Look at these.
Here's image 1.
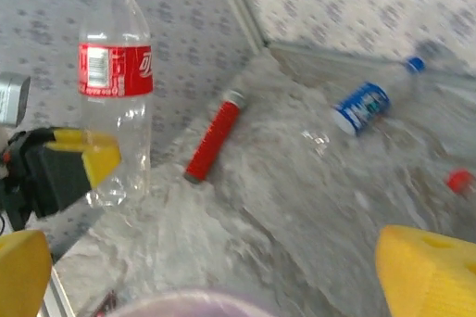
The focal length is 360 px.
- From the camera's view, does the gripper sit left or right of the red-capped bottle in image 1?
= right
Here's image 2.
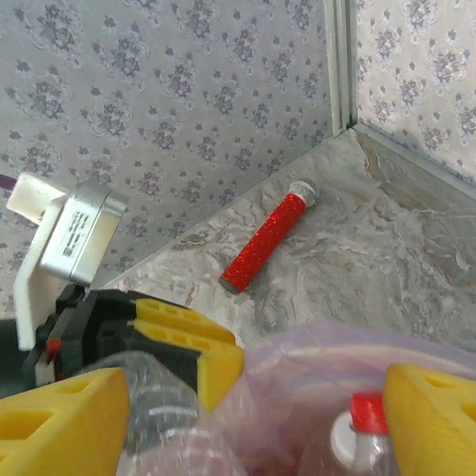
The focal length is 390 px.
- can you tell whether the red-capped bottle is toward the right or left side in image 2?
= right
